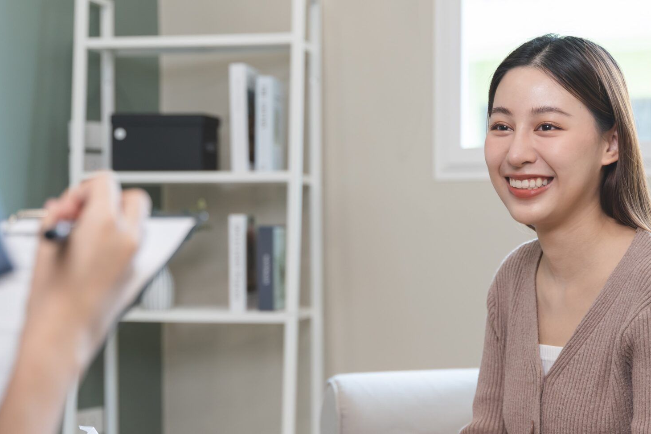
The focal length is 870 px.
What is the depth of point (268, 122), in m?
2.441
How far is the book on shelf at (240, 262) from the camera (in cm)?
244.3
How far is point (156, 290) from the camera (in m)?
2.498
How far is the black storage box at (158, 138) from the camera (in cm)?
246.9
